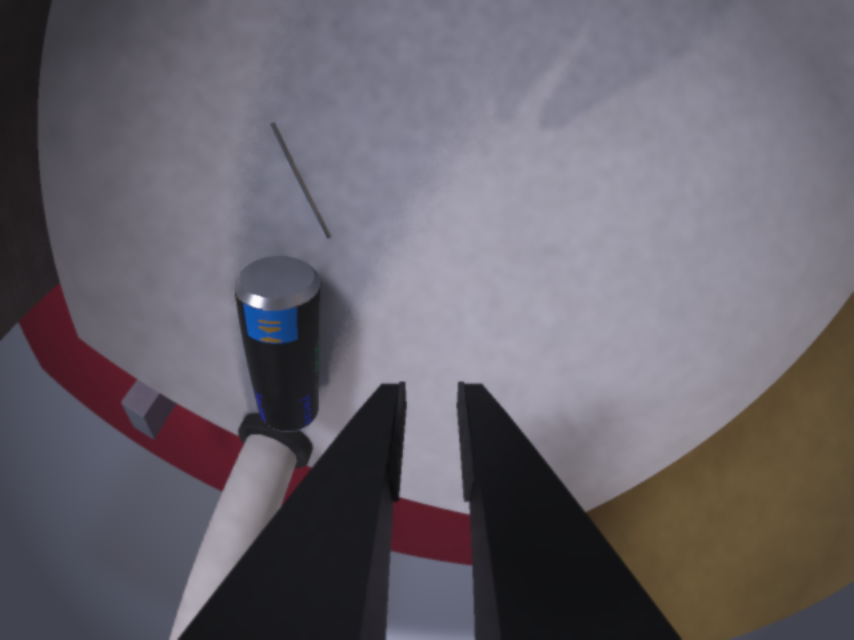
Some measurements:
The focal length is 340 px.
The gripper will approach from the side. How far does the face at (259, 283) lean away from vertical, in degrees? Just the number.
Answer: 0
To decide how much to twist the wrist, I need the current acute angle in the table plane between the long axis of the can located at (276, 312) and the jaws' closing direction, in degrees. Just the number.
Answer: 76
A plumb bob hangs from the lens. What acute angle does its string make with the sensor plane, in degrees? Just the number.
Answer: 52
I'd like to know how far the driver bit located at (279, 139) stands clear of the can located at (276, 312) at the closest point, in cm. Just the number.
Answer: 2.0
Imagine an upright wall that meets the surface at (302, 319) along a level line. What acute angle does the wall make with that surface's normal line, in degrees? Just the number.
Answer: 59
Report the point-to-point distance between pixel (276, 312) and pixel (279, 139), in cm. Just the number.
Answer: 9.6
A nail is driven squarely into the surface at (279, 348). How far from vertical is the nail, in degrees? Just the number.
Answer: 25
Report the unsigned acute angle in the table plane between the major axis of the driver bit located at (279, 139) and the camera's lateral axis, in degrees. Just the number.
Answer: 70
